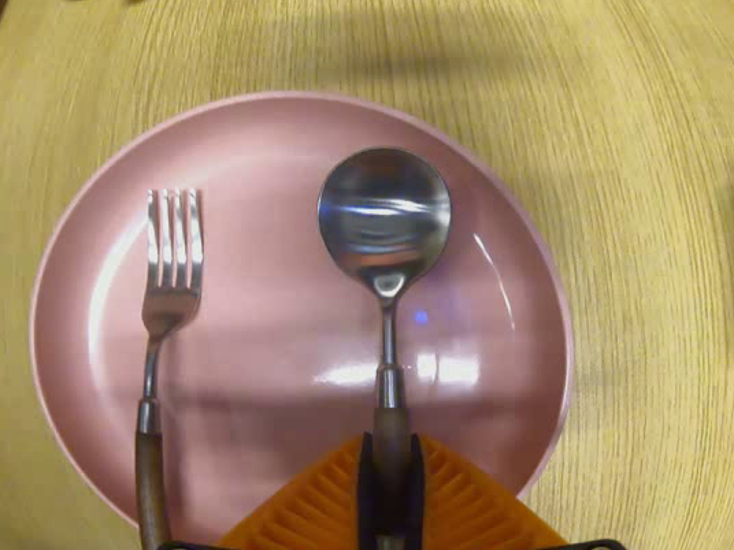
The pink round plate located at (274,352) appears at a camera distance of 17.4cm.
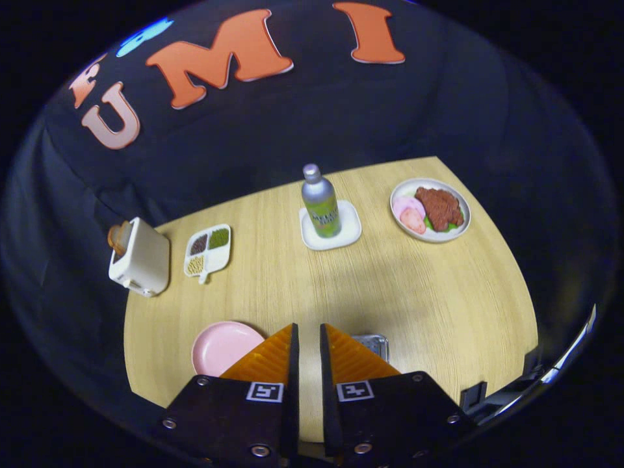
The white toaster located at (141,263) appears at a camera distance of 41.7cm.
